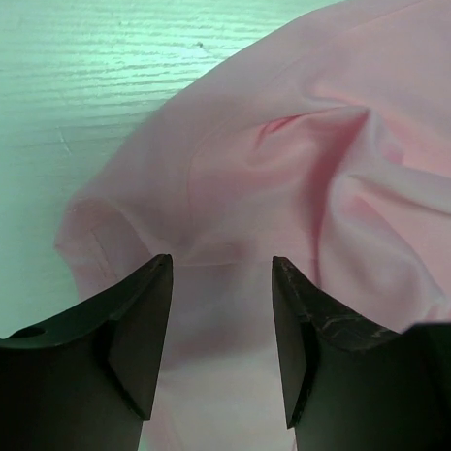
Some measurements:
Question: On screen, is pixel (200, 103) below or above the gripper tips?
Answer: Above.

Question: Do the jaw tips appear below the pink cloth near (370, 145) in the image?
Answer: Yes.

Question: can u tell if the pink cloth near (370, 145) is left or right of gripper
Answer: right

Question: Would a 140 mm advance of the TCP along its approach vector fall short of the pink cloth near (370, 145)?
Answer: No.

